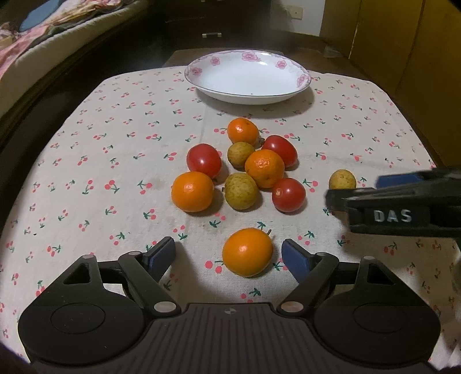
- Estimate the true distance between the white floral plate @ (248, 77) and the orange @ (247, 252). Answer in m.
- 0.292 m
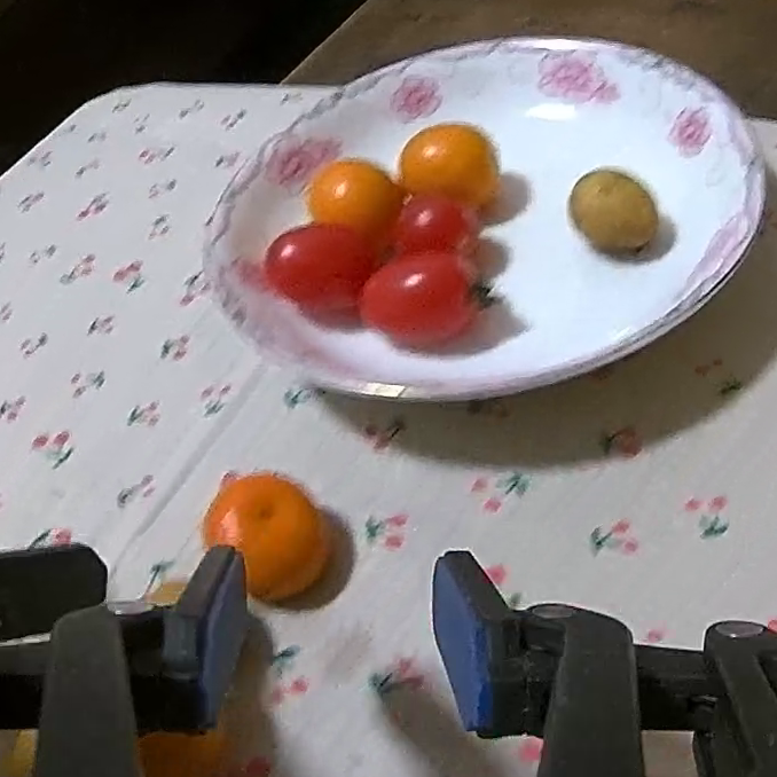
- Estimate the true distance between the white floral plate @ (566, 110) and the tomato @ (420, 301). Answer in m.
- 0.124 m
